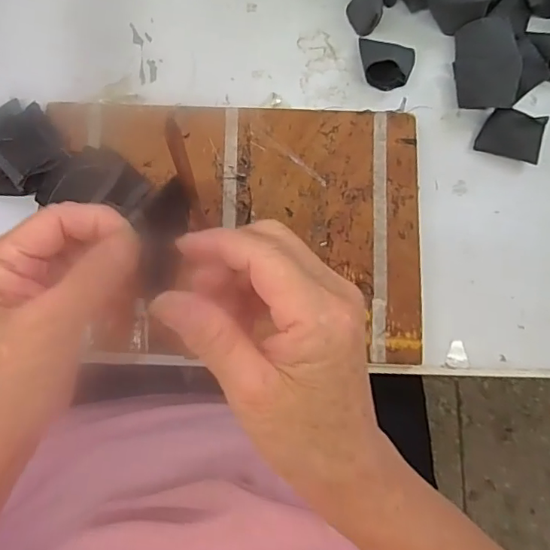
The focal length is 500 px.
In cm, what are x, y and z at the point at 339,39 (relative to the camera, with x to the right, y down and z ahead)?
(5.1, -18.4, 37.2)

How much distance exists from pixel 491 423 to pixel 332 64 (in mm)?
1009

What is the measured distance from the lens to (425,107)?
375 mm

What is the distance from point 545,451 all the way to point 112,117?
3.883 ft

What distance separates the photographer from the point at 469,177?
1.268ft

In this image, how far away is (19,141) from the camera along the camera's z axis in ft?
1.063

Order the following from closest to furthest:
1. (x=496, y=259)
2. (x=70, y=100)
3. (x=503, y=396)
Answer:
(x=70, y=100)
(x=496, y=259)
(x=503, y=396)

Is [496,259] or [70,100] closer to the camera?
[70,100]

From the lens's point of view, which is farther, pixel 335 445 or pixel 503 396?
pixel 503 396

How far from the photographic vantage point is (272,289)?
19.7cm

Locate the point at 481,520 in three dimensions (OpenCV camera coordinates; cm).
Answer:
(40.5, 48.0, 119.0)

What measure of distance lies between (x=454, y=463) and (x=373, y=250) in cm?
94.3

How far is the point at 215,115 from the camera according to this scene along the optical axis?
1.144 ft

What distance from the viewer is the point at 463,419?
1.176 metres

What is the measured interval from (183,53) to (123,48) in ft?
0.155

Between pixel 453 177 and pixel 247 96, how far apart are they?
0.540 feet

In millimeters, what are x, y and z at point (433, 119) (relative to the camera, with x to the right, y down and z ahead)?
(117, -119, 378)

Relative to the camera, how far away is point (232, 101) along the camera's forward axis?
36.2 centimetres

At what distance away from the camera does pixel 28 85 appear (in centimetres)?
33.9

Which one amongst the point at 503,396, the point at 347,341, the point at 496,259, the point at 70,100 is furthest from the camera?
the point at 503,396

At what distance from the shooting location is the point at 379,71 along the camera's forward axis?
1.167ft

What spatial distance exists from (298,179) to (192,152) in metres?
0.079

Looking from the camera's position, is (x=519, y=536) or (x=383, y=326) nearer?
(x=383, y=326)
